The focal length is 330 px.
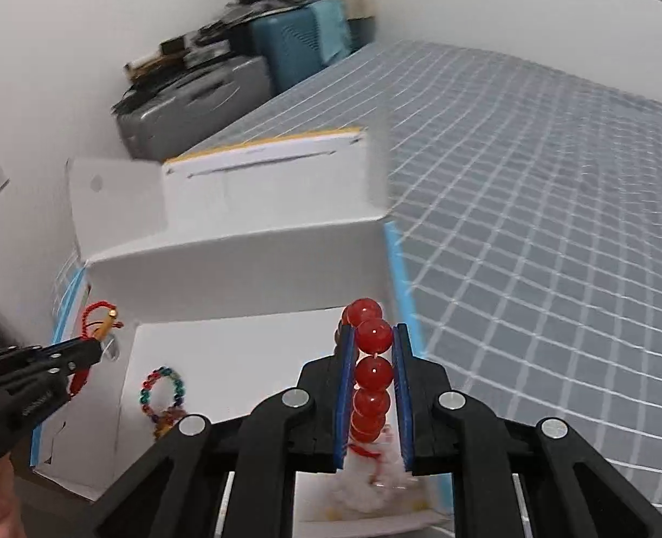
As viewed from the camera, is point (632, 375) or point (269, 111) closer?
point (632, 375)

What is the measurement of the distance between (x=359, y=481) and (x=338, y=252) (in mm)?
207

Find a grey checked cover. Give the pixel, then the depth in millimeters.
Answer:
(585, 224), 403 millimeters

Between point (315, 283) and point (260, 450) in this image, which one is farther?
point (315, 283)

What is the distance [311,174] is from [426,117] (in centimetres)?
37.0

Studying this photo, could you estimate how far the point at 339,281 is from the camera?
0.332m

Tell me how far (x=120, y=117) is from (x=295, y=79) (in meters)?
0.562

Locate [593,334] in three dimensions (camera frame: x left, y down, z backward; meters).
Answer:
(-0.289, 0.079, -0.284)

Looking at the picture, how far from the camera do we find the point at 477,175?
0.518 m

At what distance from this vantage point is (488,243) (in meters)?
0.405

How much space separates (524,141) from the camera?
1.916ft

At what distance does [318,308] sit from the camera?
36.6 cm

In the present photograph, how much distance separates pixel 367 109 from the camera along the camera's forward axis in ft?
2.428

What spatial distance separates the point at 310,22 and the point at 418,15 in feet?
1.314

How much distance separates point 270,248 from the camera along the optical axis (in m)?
0.296

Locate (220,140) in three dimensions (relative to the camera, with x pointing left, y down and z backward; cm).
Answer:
(26.8, -29.7, -72.2)

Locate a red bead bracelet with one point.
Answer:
[372, 365]

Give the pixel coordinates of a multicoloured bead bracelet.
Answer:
[162,388]

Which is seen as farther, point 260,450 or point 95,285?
point 95,285

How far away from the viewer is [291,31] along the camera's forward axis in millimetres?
848
